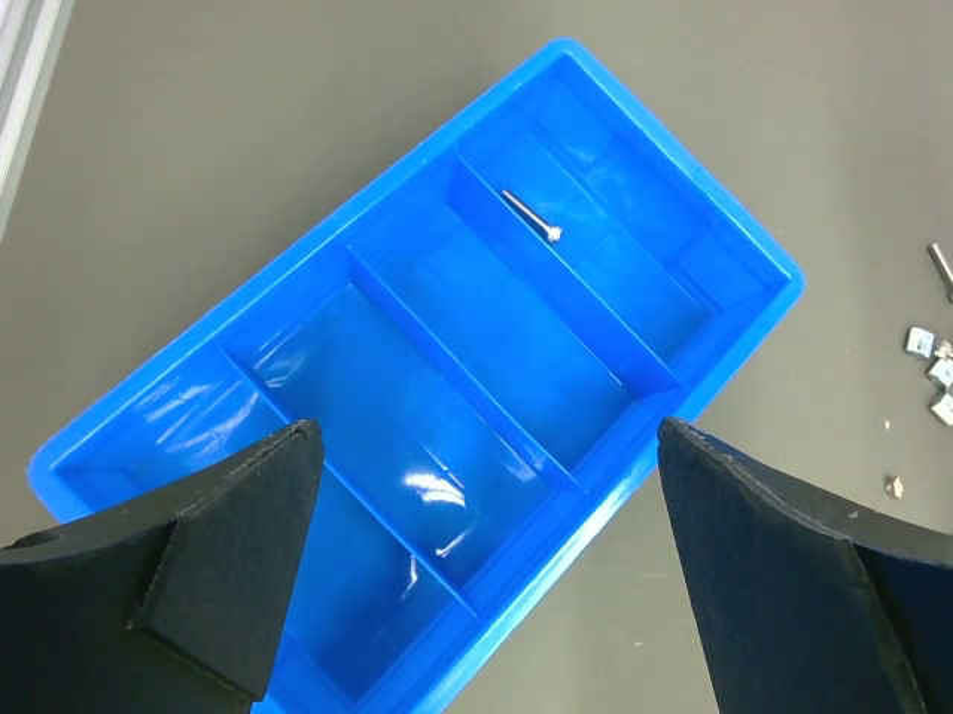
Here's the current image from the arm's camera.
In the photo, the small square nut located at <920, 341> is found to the right of the gripper.
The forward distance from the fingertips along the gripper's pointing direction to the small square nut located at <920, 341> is 8.1 inches.
